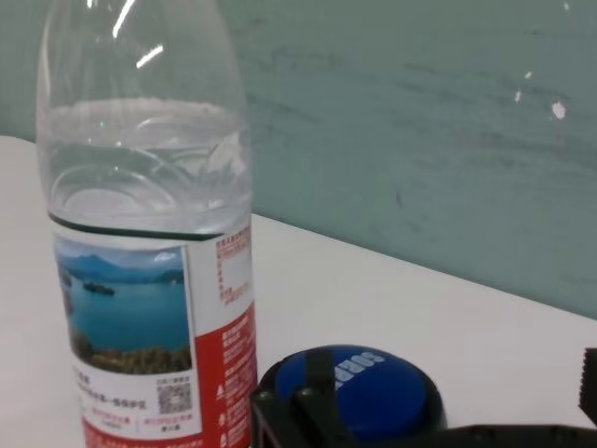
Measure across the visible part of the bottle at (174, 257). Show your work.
Real size ≈ 5.8 cm
Opposite edges: (57, 261), (249, 255)
Size in pixels = √((249 - 57)² + (261 - 255)²) = 192 px
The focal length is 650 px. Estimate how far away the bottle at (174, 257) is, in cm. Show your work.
Depth = focal length × real size / size in pixels = 650 × 5.8 / 192 = 19.6 cm
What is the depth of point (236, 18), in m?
0.54
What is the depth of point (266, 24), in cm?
52.3
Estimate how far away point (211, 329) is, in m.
0.20
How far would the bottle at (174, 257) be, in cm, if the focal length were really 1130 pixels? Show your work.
Depth = focal length × real size / size in pixels = 1130 × 5.8 / 192 = 34.1 cm
